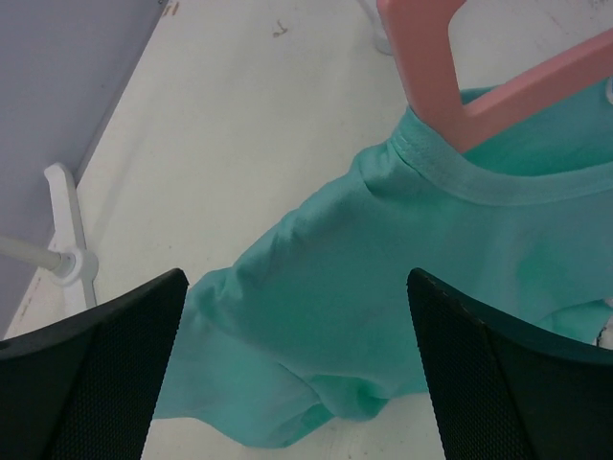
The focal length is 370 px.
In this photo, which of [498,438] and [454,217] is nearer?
[498,438]

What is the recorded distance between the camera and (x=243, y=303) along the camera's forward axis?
15.6 cm

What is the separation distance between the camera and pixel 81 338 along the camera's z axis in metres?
0.086

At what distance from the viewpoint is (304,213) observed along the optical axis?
0.141 m

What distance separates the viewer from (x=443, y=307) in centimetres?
11.0

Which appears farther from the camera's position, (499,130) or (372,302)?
(372,302)

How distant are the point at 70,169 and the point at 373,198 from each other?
2.131 feet

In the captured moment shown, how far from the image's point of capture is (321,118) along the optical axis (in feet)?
1.645

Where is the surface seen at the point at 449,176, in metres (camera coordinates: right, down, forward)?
(0.052, -0.021, 0.141)

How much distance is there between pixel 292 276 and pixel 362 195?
4.6 cm

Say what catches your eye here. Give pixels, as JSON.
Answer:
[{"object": "t-shirt", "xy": [402, 287]}]

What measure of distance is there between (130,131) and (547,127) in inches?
23.80

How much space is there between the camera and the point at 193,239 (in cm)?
49.5

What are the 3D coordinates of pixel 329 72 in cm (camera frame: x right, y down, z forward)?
(2.4, -22.6, 52.3)

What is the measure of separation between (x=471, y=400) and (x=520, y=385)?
0.023 metres

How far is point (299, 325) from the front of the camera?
0.590ft

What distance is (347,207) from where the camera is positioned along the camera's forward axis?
0.454ft

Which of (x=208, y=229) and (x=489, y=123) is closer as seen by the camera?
(x=489, y=123)
